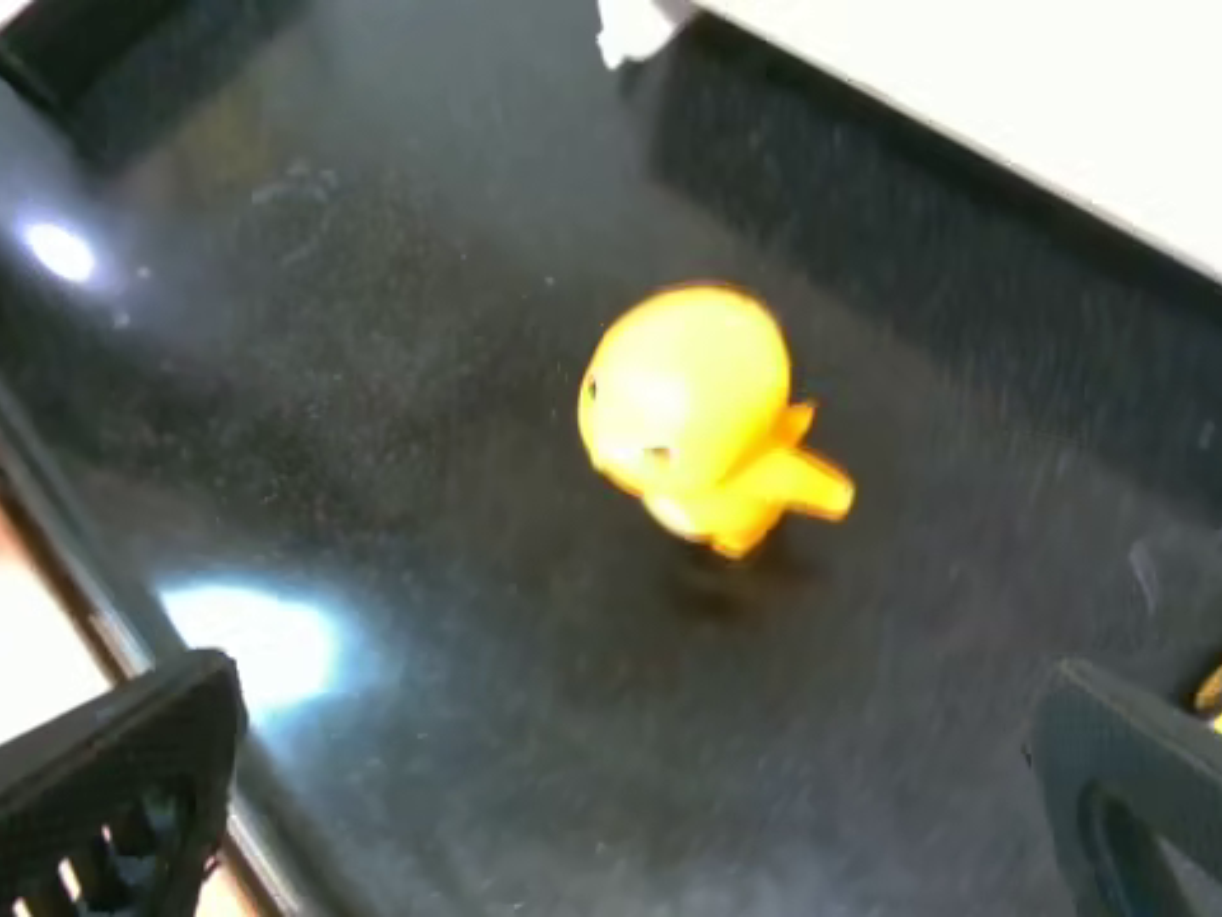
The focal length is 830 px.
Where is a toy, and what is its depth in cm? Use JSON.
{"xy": [696, 424], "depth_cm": 24.6}
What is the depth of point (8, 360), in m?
0.47
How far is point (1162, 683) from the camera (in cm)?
31.0
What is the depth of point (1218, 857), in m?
0.07
